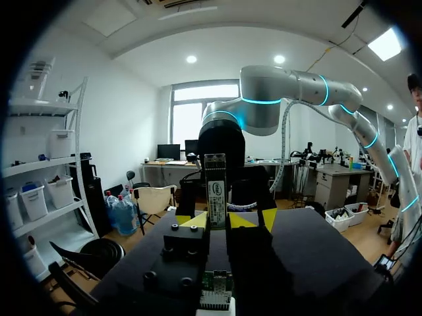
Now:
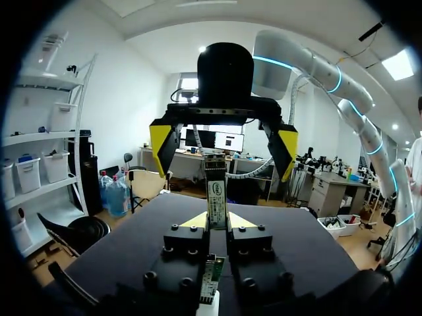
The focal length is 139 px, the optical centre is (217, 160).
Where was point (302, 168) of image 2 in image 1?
[304, 164]
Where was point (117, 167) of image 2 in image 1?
[121, 186]
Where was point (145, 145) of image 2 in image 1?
[146, 160]
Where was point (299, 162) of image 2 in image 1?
[300, 159]
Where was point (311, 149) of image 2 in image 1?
[310, 143]
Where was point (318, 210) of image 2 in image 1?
[324, 203]
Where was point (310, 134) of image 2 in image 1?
[307, 129]
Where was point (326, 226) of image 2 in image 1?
[335, 218]
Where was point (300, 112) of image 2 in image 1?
[295, 110]
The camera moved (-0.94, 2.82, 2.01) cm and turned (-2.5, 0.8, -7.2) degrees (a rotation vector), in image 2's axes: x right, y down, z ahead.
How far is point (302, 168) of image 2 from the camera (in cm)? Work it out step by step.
Same point in image 1: (304, 164)
Lens distortion: too large to triangulate
Depth by eye ~ 204.7 cm
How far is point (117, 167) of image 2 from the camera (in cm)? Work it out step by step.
Same point in image 1: (121, 186)
Lens distortion: too large to triangulate
Depth by eye ~ 190.5 cm
